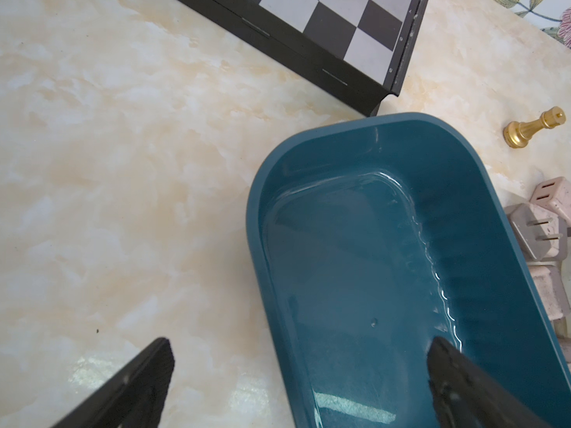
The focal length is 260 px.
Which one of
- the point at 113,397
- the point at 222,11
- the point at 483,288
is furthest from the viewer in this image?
the point at 222,11

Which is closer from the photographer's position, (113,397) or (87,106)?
(113,397)

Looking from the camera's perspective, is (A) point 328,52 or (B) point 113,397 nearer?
(B) point 113,397

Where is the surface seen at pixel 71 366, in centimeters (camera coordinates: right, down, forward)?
(-11.6, 7.8, 15.3)

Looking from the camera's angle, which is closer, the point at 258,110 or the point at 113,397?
the point at 113,397

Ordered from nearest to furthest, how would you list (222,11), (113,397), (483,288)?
(113,397)
(483,288)
(222,11)

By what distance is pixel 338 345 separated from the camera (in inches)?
7.26

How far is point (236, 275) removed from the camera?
18.1cm

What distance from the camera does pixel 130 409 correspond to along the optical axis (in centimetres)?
7.9

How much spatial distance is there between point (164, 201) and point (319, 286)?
12.0 cm

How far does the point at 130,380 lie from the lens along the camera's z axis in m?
0.08

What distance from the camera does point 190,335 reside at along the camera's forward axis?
16.8 centimetres

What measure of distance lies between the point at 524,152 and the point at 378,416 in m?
0.30

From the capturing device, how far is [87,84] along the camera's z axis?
0.602ft

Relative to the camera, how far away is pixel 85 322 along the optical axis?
6.21 inches

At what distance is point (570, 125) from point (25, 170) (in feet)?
1.78

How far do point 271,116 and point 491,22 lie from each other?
1.087ft

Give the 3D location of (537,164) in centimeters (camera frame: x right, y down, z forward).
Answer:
(28.6, -5.2, 27.7)

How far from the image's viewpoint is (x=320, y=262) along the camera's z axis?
19.4cm

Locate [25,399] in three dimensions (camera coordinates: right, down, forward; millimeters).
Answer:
(-133, 90, 146)

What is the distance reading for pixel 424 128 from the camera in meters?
0.17

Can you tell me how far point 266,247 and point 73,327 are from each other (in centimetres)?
11.6

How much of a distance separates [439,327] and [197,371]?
18.1 cm
